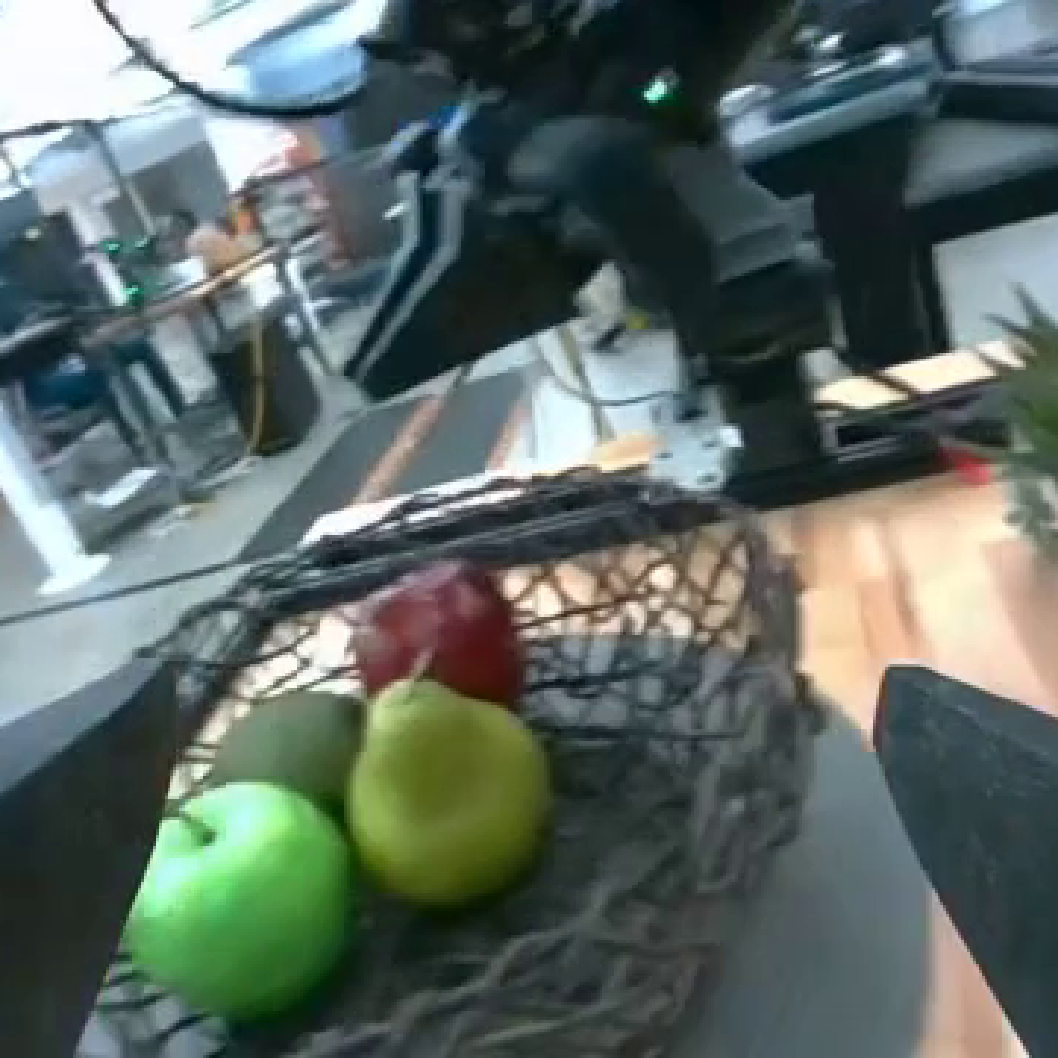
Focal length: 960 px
1. Would sliding the green apple at <239, 912> rightward in the image start closing the horizontal gap to the pear at <448, 789>?
Yes
2. Were the photo printed and hung upside down on a wall, which of the red apple at <442, 615> or the pear at <448, 789> would be seen nearer the floor?
The red apple
3. Of the red apple at <442, 615> and the green apple at <239, 912>, how many sit further right in the photo than the green apple at <239, 912>: none or one?
One
